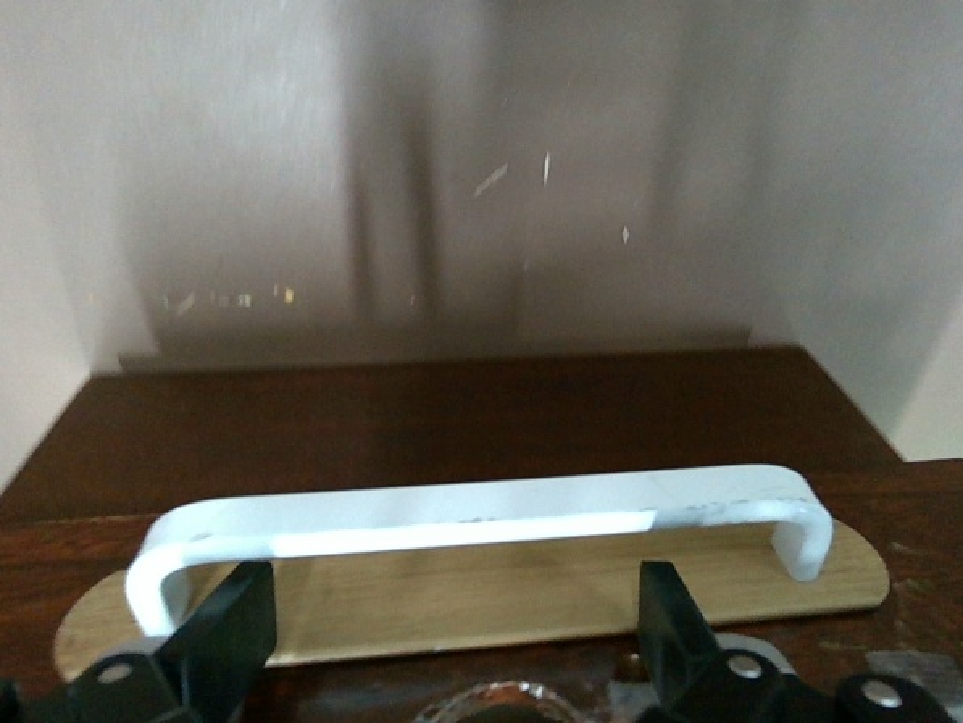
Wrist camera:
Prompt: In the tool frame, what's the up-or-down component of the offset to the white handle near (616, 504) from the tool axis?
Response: up: 0.024 metres

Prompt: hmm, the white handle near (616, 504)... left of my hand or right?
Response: right

